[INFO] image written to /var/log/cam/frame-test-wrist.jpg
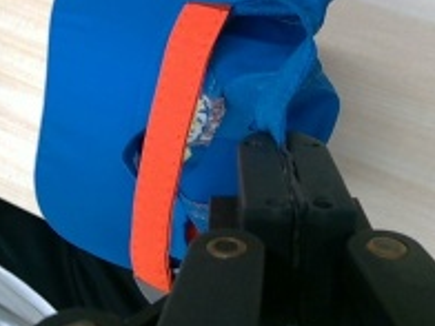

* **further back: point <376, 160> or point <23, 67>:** Point <23, 67>
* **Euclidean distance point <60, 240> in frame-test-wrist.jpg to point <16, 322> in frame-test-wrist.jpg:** 2.8 inches
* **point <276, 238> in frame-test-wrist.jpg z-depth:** 3.3 inches
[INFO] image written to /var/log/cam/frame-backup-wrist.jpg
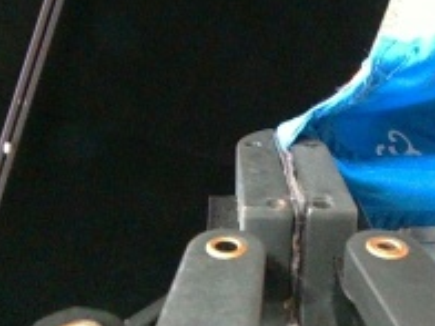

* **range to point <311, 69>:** 45.9 inches
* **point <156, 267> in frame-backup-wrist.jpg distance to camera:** 48.8 inches
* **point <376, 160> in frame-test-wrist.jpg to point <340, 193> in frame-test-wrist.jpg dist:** 7.2 inches
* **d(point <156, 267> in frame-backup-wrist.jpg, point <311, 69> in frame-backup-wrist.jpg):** 24.8 inches
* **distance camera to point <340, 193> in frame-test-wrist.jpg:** 3.4 inches
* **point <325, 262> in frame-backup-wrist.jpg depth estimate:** 3.3 inches
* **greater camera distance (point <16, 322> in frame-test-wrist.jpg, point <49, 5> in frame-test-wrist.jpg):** Point <16, 322> in frame-test-wrist.jpg
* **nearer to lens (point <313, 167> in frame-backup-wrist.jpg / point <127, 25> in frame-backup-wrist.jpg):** Point <313, 167> in frame-backup-wrist.jpg
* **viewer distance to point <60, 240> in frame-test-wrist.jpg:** 16.8 inches
